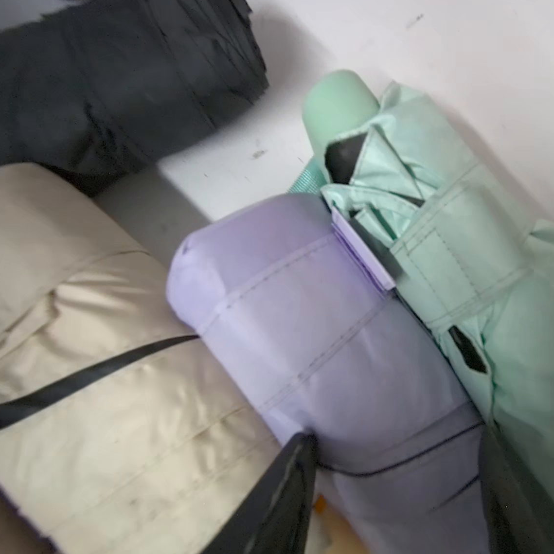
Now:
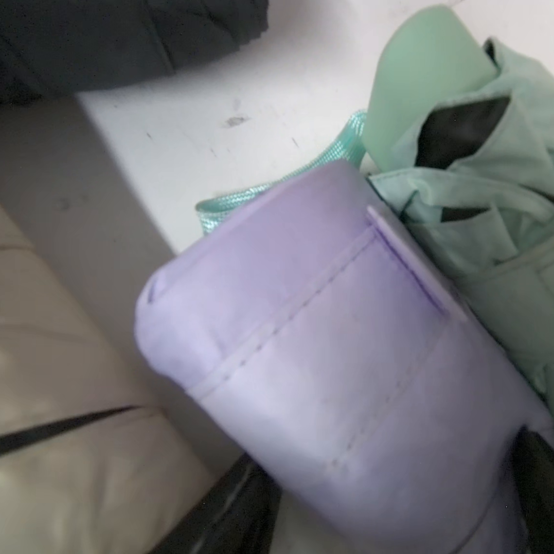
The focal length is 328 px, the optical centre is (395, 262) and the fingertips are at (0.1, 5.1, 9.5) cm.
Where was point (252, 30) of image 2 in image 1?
[258, 91]
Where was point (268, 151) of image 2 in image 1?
[282, 170]
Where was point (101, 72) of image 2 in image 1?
[175, 142]
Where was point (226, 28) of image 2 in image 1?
[241, 95]
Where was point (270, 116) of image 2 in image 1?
[281, 145]
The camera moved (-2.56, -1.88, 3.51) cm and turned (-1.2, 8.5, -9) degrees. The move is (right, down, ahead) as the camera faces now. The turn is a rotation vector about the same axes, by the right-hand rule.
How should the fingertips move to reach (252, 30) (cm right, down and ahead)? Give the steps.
Same point in image 1: (258, 91)
Lens distortion: small, but non-square pixels can throw off triangulation
Estimated depth ≈ 9.0 cm
Right of the camera ≈ -3.9 cm
Down from the camera ≈ -5.9 cm
Offset = (right, down, depth) − fingertips = (-3.9, -5.9, 9.0) − (0.1, 5.1, 9.5) = (-4.0, -11.0, -0.5) cm
Is that point where the fingertips would close? no
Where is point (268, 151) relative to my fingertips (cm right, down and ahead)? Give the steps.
Same point in image 1: (282, 170)
Lens distortion: small
Without the rotation = (282, 170) rotated by (1.2, -8.5, 9) degrees = (241, 135)
Parallax in x = 241 − 268 = -27 px
Pixels from centre = 241 − 395 = -154 px
Depth = (focal length × move right − pixels from centre × move ahead) ÷ parallax = (328 × (-2.56) − (-154) × 3.51) ÷ (-27) = (-839.68 − (-540.54)) ÷ (-27) = -299.14 ÷ (-27) = 11.1 cm
Right of the camera ≈ -4.3 cm
Down from the camera ≈ -3.5 cm
Offset = (right, down, depth) − fingertips = (-4.3, -3.5, 11.1) − (0.1, 5.1, 9.5) = (-4.4, -8.6, 1.6) cm
Is that point where the fingertips would close? no
